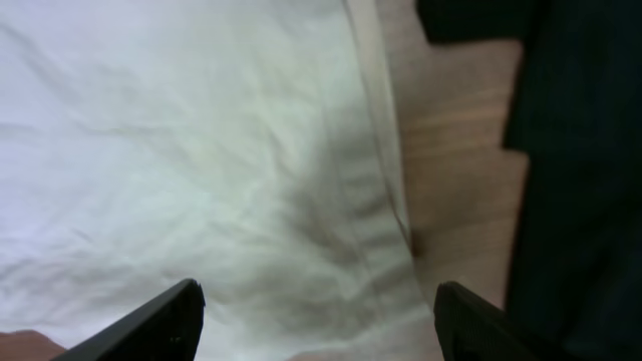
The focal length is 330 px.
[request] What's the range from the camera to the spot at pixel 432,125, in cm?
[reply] The depth is 19.8 cm.
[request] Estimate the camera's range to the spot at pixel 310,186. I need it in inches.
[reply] Depth: 8.5 in.
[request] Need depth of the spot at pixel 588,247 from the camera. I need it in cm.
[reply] It's roughly 19.4 cm from the lens.
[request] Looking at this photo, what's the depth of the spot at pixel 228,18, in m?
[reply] Depth: 0.198 m.
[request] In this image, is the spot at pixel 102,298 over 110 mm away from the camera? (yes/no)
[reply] Yes.
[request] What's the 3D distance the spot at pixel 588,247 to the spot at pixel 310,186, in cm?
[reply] Just about 17.3 cm.
